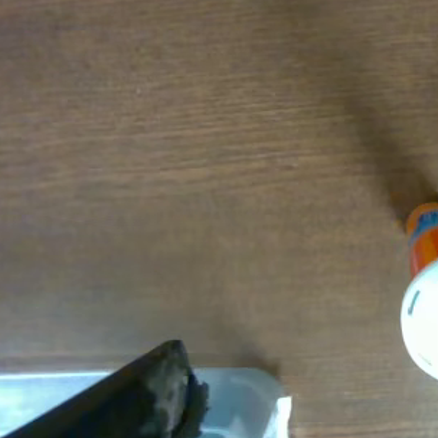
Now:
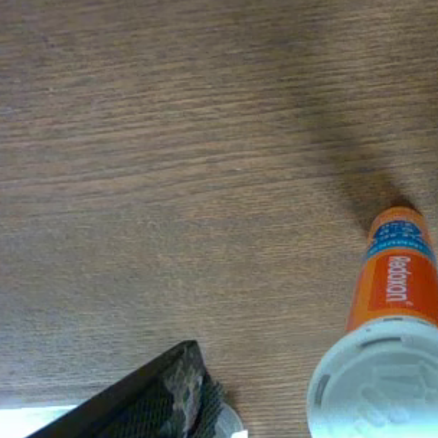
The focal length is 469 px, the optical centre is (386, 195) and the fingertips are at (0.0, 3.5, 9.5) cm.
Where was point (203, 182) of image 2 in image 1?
[263, 175]
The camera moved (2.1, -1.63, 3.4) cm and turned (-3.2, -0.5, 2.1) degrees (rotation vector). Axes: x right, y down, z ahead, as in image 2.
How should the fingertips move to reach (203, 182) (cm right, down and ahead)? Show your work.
Same point in image 1: (263, 175)
Lens distortion: small
With the camera's turn undone = (263, 175) rotated by (3.2, 0.5, -2.1) degrees = (266, 153)
Disparity in x = 266 - 203 = 63 px
Pixels from centre = 266 - 386 = -120 px
Depth = (focal length · move right - pixels from centre · move ahead) / disparity = (469 · 2.1 - (-120) · 3.4) / 63 = (984.9 - (-408)) / 63 = 1392.9 / 63 = 22.1 cm
Right of the camera = (x - centre x) · depth / focal length = (203 - 386) · 22.1 / 469 = -8.6 cm
Down from the camera = (y - centre y) · depth / focal length = (182 - 195) · 22.1 / 469 = -0.6 cm
Offset = (right, down, depth) - fingertips = (-8.6, -0.6, 22.1) - (0.0, 3.5, 9.5) = (-8.6, -4.1, 12.6) cm
Between the fingers? no
